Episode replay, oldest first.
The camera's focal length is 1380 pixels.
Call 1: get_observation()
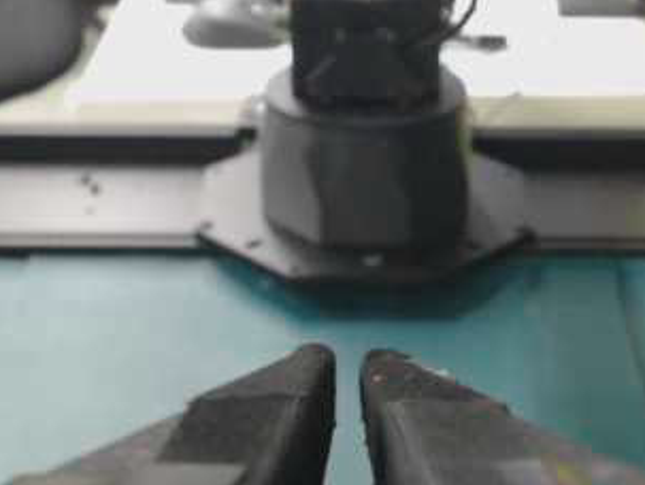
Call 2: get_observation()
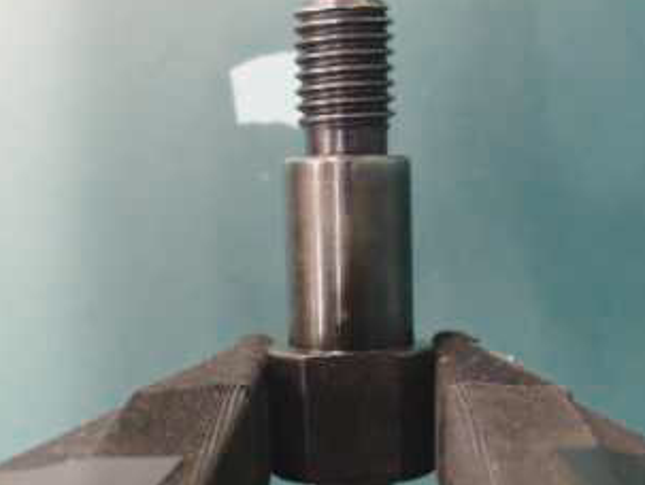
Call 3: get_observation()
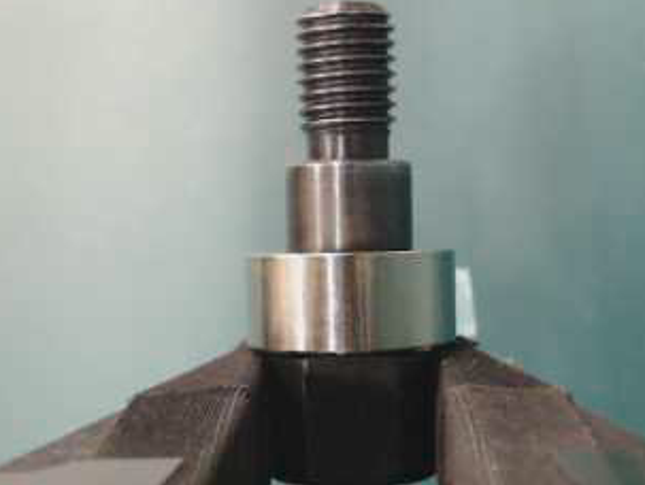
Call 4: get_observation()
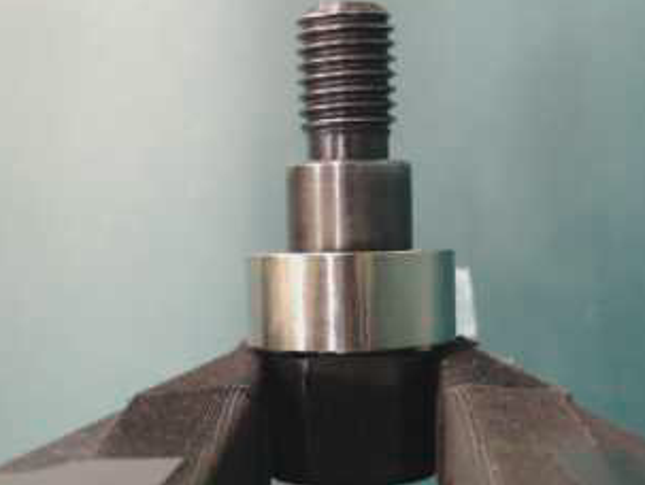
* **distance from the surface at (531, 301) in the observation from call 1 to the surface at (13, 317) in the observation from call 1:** 27.7 centimeters
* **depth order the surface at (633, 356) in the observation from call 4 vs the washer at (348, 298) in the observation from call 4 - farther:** the surface at (633, 356) in the observation from call 4
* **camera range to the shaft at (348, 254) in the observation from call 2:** 14.6 centimeters
